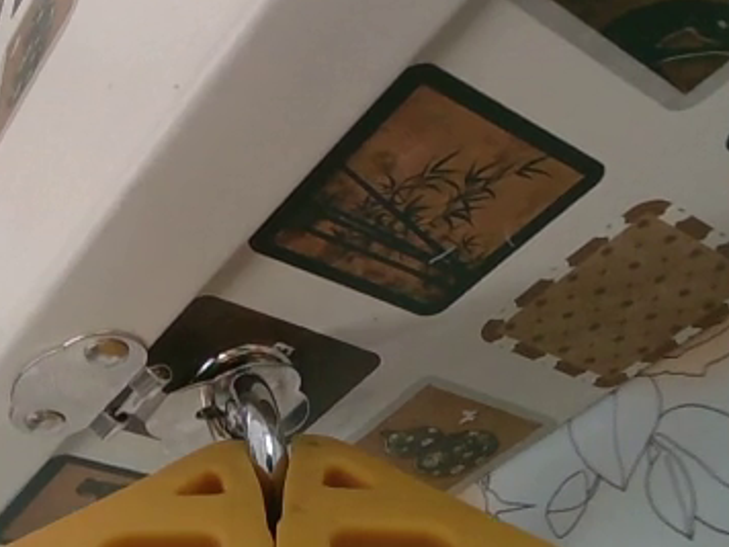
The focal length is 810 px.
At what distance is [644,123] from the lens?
0.282 feet

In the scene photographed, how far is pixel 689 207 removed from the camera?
0.320ft

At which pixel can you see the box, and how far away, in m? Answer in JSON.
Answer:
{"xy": [433, 11], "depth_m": 0.068}

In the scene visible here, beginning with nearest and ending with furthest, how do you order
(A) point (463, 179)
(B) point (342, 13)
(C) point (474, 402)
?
(B) point (342, 13) < (A) point (463, 179) < (C) point (474, 402)

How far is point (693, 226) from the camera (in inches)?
3.94

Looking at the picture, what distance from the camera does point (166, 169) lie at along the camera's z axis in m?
0.074

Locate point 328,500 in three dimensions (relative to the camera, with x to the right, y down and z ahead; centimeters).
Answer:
(-0.4, 2.1, 7.9)

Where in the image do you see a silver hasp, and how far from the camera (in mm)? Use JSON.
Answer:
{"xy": [80, 386], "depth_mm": 92}

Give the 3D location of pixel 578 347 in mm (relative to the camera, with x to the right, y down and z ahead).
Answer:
(29, 10, 115)

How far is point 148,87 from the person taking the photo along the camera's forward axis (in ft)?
0.252

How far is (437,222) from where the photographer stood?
9.1 cm

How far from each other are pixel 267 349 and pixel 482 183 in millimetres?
34

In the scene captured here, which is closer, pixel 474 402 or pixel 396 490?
pixel 396 490

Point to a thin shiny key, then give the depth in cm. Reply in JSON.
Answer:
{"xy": [263, 425], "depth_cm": 9.3}

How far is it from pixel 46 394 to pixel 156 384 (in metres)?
0.014

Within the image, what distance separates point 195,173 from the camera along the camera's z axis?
0.075 metres

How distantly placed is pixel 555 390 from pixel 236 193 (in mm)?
64

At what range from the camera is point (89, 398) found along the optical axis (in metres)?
0.094

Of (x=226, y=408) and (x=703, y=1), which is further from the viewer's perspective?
(x=226, y=408)

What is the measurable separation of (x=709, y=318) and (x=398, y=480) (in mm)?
55
